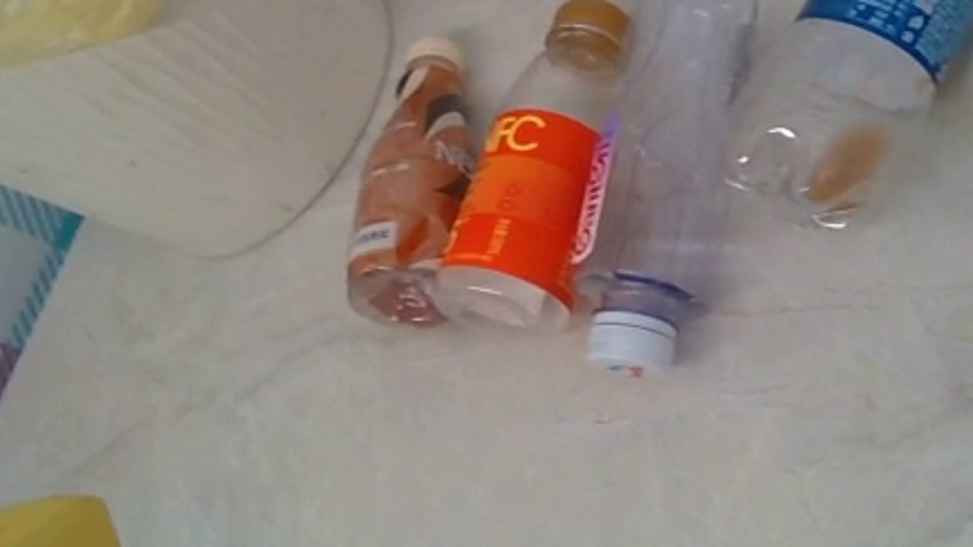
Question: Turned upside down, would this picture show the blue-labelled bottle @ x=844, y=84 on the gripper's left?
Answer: Yes.

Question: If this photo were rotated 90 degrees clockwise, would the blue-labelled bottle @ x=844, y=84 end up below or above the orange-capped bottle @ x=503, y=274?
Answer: Below.

